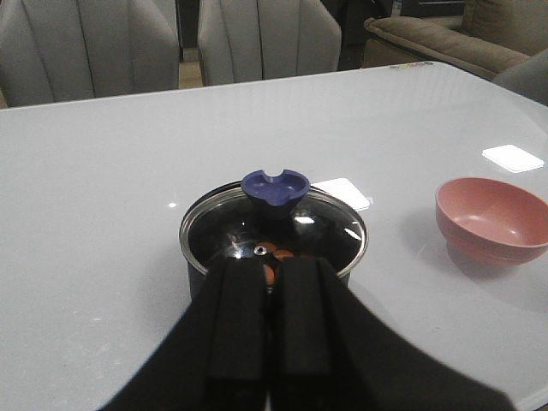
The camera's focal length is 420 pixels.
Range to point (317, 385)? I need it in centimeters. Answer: 7.6 centimeters.
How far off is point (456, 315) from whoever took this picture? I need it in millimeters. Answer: 427 millimeters.
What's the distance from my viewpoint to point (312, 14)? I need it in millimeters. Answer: 1331 millimeters.
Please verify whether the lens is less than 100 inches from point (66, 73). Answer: Yes.
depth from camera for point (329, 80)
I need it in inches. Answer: 39.4 inches.
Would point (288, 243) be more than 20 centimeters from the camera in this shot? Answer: Yes.
